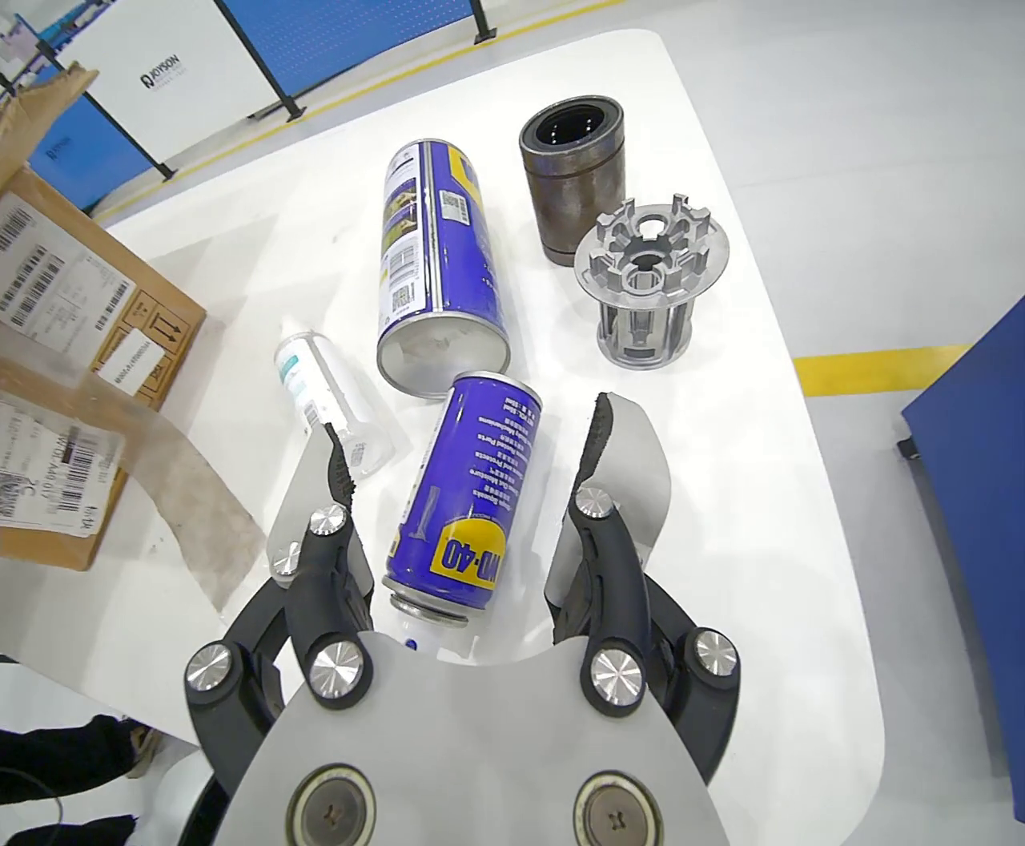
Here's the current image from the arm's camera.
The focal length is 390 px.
What does the small spray can near 460,489 measure across? [cm] Digits only.

4.1

Along its longest axis, how long is the small spray can near 460,489? [cm] Digits only.

10.1

From the camera's point of view, which is nearer: the large spray can near 440,264 or the small spray can near 460,489?

small spray can

For this image, determine the depth of the table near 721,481. [cm] Digits only.

15.9

The table from the large spray can near 440,264, distance? [cm] Digits only.

15.8

